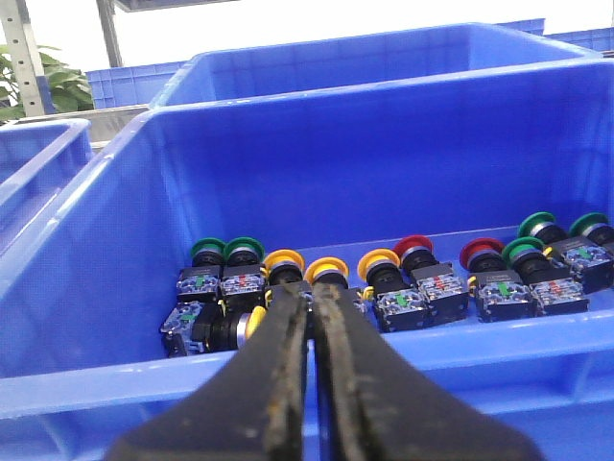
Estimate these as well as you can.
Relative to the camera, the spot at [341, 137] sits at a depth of 43 cm.
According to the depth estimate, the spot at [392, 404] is 7 cm from the camera.
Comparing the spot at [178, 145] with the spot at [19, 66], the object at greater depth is the spot at [19, 66].
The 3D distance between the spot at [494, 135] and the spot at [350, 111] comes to 14 cm.
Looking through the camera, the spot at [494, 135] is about 44 cm away.
